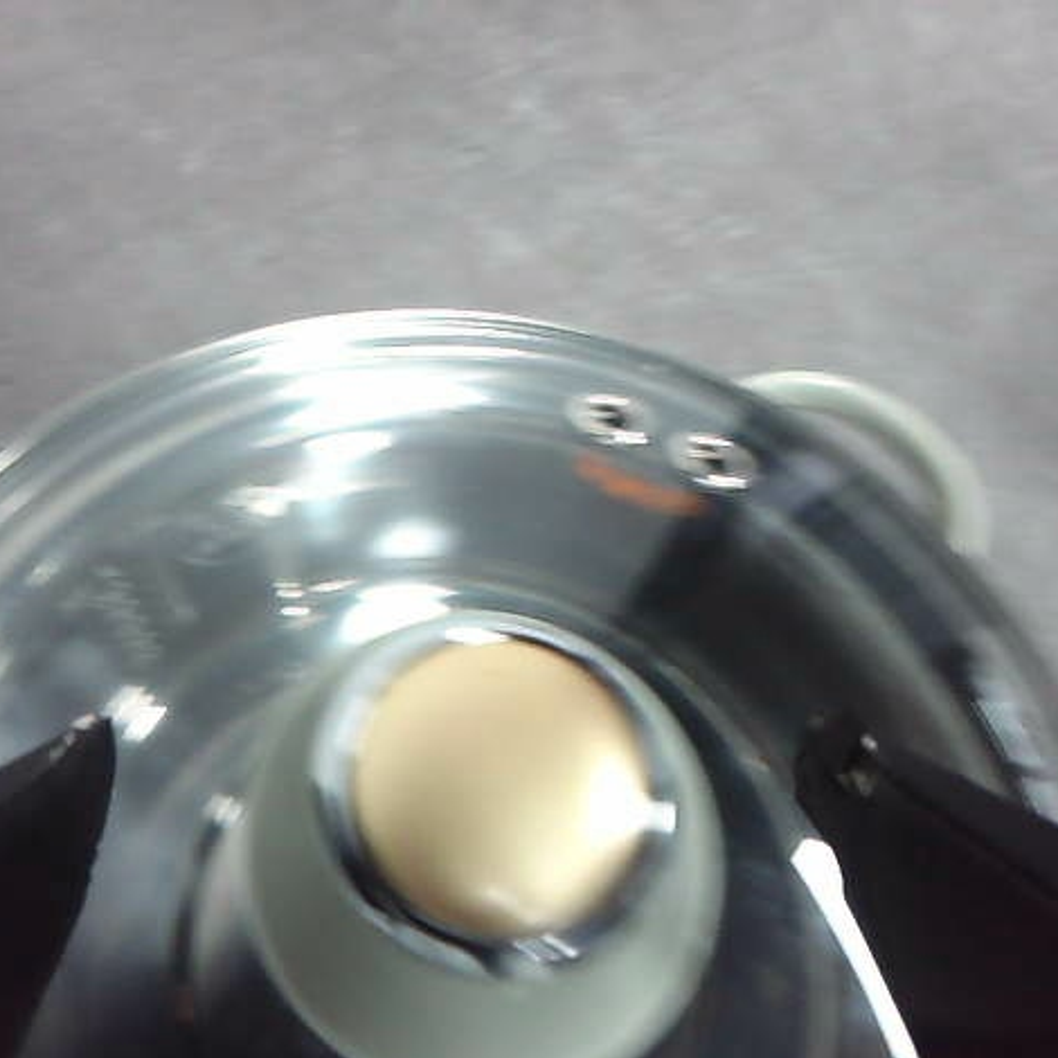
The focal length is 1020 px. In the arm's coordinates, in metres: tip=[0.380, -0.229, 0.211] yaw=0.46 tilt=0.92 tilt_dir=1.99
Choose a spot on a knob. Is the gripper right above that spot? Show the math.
Knob: pixel (505, 788)
Where the gripper would land: (460, 756)
Error right in the picture ~ 0.007 m
Error up in the picture ~ -0.004 m
Picture right, in the arm's axes = (cos(yaw), sin(yaw)) = (cos(0.46), sin(0.46)) = (0.896, 0.444)
Picture up, in the arm's axes = (-sin(yaw), cos(yaw)) = (-0.444, 0.896)
Move = error right * picture right + error up * picture up = 0.007 * (0.896, 0.444) + (-0.004) * (-0.444, 0.896) = (0.008, 0.000) m
New position = tip + move = (0.380, -0.229) + (0.008, 0.000) = (0.388, -0.229) m
Length of the move = sqrt(0.008**2 + 0.000**2) = 0.008 m
Lined up (within 0.02 m)? 0.008 < 0.02, so yes
